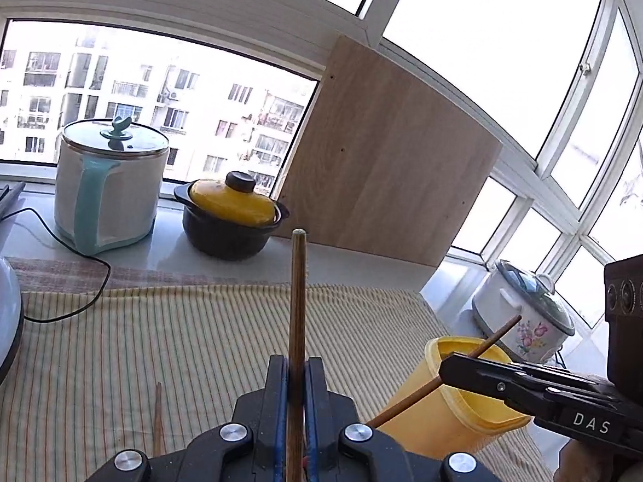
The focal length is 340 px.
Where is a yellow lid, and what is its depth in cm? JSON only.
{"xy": [232, 201], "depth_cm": 50.2}
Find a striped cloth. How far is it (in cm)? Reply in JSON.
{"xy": [74, 400], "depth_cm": 25.1}
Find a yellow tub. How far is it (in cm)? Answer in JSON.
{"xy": [451, 420], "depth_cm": 25.0}
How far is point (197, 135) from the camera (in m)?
0.599
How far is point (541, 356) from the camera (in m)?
0.600
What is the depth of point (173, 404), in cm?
30.2
